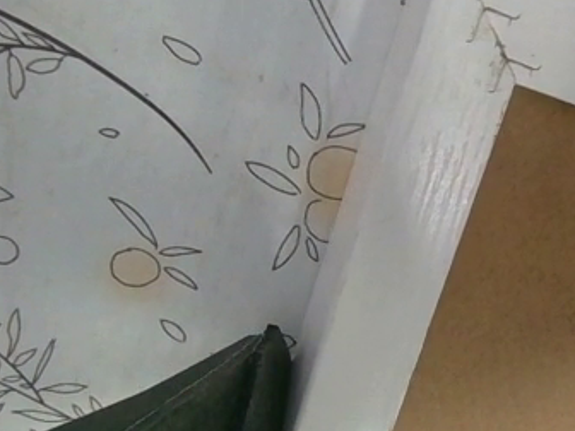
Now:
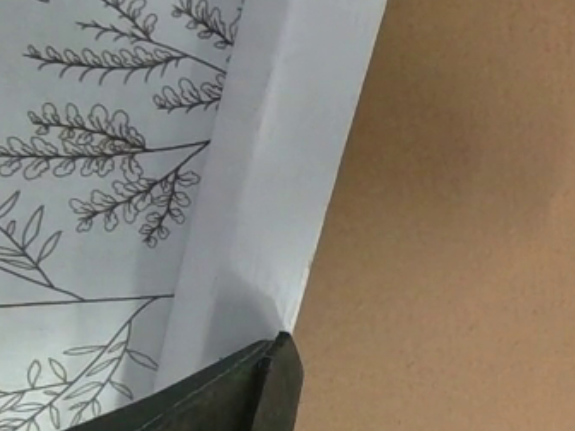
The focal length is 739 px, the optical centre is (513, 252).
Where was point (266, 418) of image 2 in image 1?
on the gripper
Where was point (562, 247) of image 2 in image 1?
out of view
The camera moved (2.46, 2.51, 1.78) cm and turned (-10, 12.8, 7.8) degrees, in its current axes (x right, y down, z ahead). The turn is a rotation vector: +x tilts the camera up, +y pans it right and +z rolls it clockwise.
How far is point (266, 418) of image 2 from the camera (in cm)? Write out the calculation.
Match in image 1: it moves with the camera, so can't triangulate
Estimated depth ≈ 13.0 cm
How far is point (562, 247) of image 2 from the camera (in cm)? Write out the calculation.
Match in image 1: out of view, so can't triangulate
Estimated depth ≈ 19.3 cm
